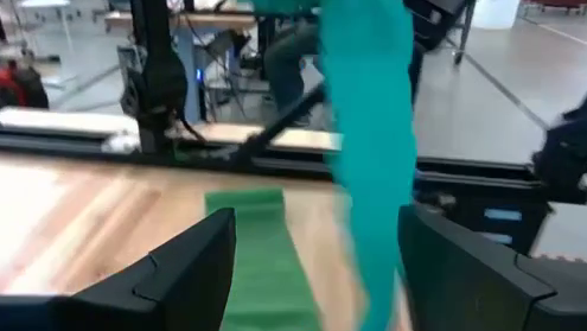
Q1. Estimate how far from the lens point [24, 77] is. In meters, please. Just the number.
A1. 2.31

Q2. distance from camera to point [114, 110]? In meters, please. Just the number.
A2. 2.75

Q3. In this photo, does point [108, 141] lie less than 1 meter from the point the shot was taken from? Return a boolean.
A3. true

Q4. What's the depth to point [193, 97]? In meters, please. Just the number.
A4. 2.33

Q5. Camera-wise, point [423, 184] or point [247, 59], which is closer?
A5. point [423, 184]

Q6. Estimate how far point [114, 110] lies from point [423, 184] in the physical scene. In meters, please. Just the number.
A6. 2.68

